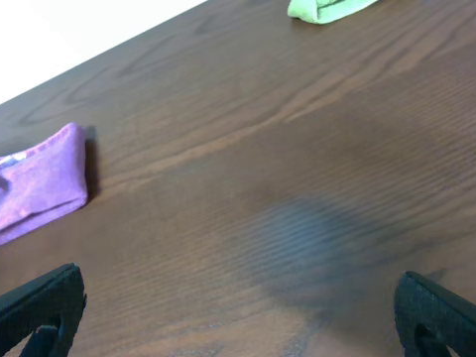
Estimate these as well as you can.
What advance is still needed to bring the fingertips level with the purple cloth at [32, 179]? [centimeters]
24.7
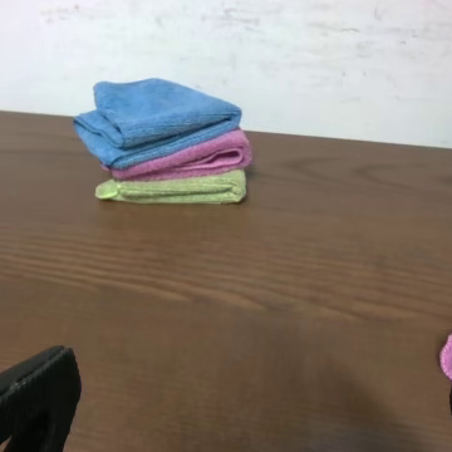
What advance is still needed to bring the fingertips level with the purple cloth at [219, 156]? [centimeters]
36.8
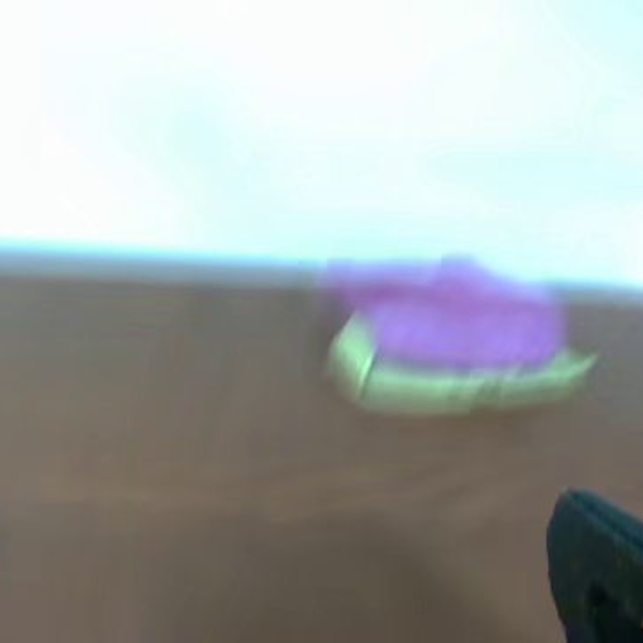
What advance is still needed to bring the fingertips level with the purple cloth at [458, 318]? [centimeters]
39.0
